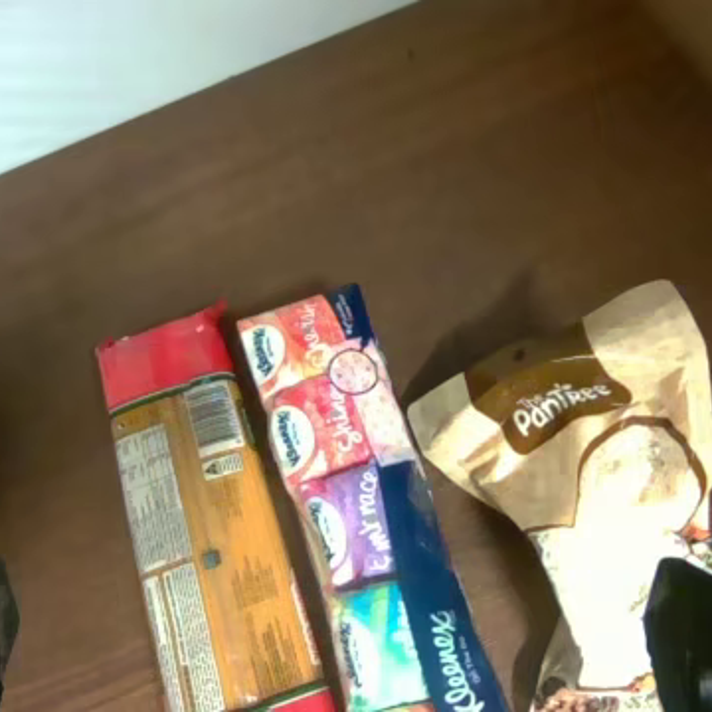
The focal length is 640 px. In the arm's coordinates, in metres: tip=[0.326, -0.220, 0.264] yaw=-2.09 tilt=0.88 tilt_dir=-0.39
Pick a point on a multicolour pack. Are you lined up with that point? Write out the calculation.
Multicolour pack: pixel (410, 655)
Going straight down, the gripper lands at: (404, 633)
Gap right in the picture: about 0.003 m
Gap up in the picture: about -0.009 m
Picture right, in the arm's axes = (cos(yaw), sin(yaw)) = (cos(-2.09), sin(-2.09)) = (-0.496, -0.868)
Picture up, in the arm's axes = (-sin(yaw), cos(yaw)) = (0.868, -0.496)
Move = gap right * picture right + gap up * picture up = 0.003 * (-0.496, -0.868) + (-0.009) * (0.868, -0.496) = (-0.009, 0.002) m
New position = tip + move = (0.326, -0.220) + (-0.009, 0.002) = (0.317, -0.218) m
Distance to move = sqrt((-0.009)^2 + 0.002^2) = 0.009 m
Lined up (within 0.02 m)? 0.009 < 0.02, so yes
